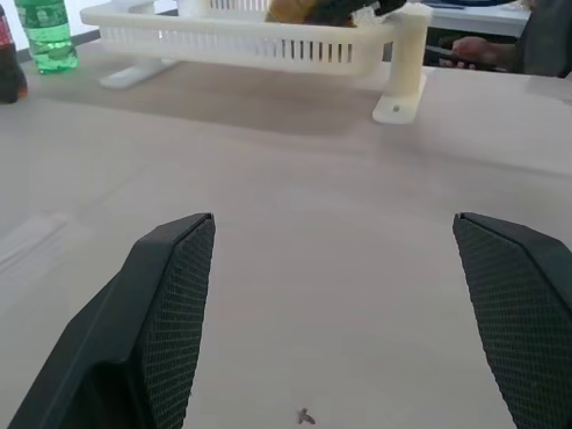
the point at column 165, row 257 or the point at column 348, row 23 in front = the point at column 165, row 257
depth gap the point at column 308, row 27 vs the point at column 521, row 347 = 33.1 cm
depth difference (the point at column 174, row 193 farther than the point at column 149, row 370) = 28.5 cm
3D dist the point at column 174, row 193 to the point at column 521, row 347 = 30.2 cm
